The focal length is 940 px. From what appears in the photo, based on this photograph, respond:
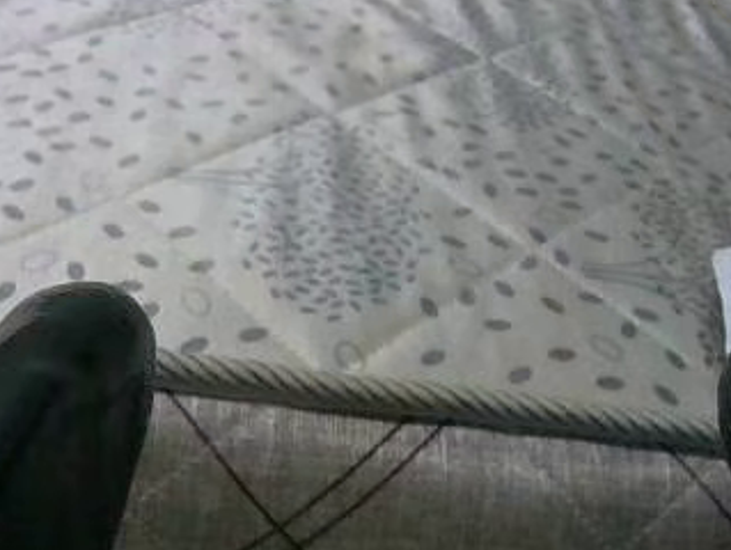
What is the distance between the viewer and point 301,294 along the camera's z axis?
11.63 inches

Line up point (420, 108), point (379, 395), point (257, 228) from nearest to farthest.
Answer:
1. point (379, 395)
2. point (257, 228)
3. point (420, 108)

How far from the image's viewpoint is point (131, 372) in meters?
0.094

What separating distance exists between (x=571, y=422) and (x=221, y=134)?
17.0 cm

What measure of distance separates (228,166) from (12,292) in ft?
0.308

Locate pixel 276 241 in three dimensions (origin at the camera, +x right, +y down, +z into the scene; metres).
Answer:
(-0.029, -0.011, 0.311)

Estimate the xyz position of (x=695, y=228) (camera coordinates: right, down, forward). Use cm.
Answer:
(13.0, -1.8, 36.2)

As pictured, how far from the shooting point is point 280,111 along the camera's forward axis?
0.372 meters

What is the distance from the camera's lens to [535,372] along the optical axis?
0.945 feet

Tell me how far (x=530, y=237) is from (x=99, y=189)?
0.152 m

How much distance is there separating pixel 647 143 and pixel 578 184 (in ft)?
0.186

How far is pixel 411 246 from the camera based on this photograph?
1.059 ft

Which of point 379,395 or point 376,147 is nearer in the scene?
point 379,395

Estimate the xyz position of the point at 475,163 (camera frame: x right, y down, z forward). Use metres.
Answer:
(0.043, -0.043, 0.367)

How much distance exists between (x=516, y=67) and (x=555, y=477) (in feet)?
0.743

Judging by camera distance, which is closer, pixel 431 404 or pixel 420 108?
pixel 431 404

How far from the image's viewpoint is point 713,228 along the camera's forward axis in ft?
1.198

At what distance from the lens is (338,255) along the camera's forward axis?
31.1cm

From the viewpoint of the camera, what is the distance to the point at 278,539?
26.4 cm

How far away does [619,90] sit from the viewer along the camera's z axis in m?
0.436

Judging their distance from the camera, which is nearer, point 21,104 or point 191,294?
point 191,294

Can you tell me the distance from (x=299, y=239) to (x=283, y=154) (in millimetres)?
50

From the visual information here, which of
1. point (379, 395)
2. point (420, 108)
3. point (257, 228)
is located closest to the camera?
point (379, 395)
